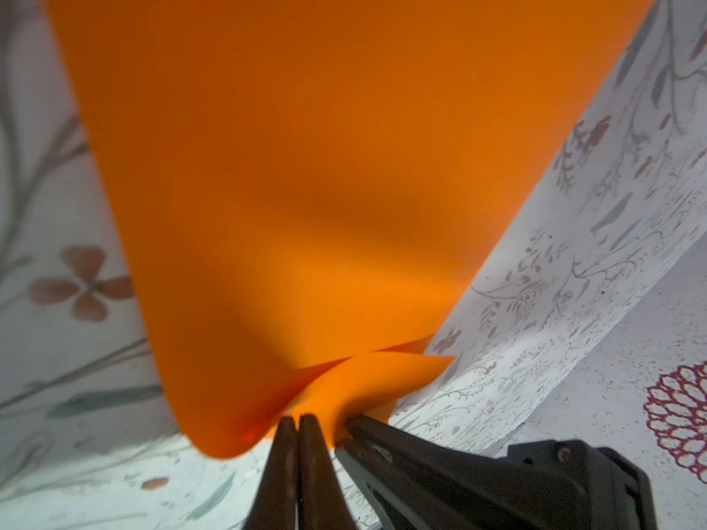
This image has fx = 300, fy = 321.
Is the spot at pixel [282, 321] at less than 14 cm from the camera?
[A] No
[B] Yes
[B]
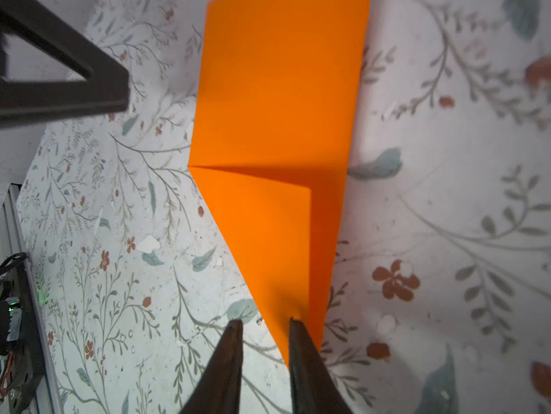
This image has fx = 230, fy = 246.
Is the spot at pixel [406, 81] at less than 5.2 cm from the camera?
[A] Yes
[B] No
[B]
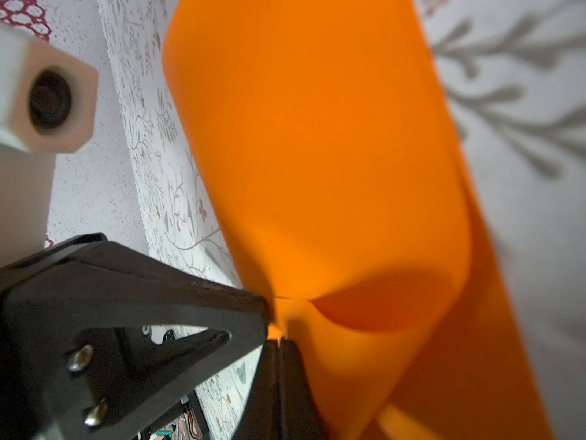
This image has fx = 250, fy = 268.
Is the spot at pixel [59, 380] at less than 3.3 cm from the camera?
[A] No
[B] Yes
[A]
